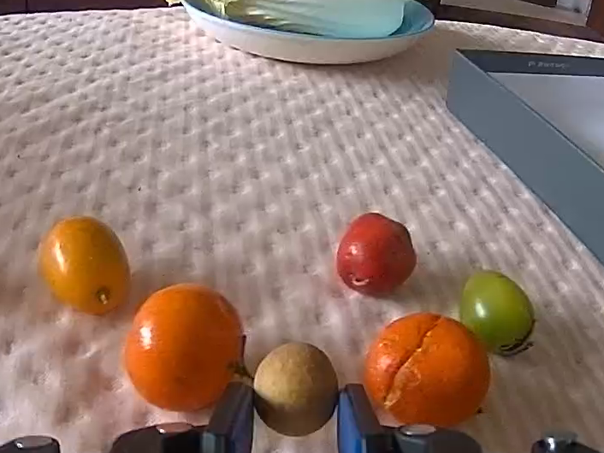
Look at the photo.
Q: the small round brown fruit @ (295, 379) vs the small green fruit @ (494, 306), which is further away
Answer in a sentence.
A: From the camera's viewpoint, the farther of the small round brown fruit @ (295, 379) and the small green fruit @ (494, 306) is the small green fruit.
Q: Wider than 2.9 inches? I mean the red fruit @ (376, 256). (yes/no)
A: no
